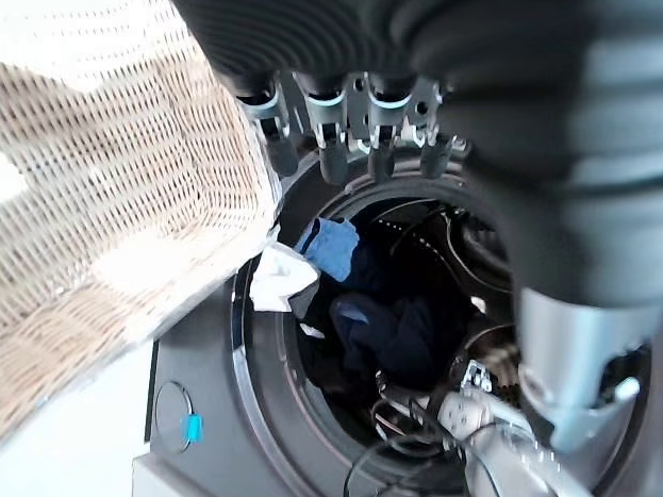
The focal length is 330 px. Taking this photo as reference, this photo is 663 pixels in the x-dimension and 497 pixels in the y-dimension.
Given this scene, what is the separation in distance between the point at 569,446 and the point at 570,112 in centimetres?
8.7

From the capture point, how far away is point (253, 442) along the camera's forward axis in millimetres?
474

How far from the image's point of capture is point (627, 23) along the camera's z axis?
3.9cm

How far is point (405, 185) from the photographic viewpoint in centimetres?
39.6

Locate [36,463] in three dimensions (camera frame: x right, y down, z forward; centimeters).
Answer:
(-44.0, 32.1, 49.5)

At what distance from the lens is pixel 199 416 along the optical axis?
0.536 metres

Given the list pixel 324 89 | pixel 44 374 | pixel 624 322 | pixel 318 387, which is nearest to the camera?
pixel 624 322

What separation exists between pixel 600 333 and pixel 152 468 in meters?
0.729

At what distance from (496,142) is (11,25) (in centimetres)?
30.6

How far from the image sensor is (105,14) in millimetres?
266

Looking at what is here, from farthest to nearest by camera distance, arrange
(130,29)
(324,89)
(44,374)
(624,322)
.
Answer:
(130,29) > (44,374) > (324,89) > (624,322)

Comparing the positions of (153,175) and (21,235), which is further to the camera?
(153,175)

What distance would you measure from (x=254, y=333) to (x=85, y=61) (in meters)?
0.368

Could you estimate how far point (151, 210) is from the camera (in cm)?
31.6

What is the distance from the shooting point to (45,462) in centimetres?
50.3

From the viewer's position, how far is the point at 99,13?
26.2 cm

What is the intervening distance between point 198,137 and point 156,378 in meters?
0.487

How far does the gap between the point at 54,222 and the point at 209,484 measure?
46.5cm

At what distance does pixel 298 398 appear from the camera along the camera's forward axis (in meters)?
0.463

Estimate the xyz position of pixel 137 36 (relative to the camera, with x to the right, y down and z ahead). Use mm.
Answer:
(-155, -169, 286)

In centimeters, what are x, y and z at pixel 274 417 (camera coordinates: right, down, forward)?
(-8.2, 24.4, 47.5)

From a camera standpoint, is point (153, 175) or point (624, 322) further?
point (153, 175)

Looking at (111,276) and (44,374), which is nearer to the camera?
(44,374)
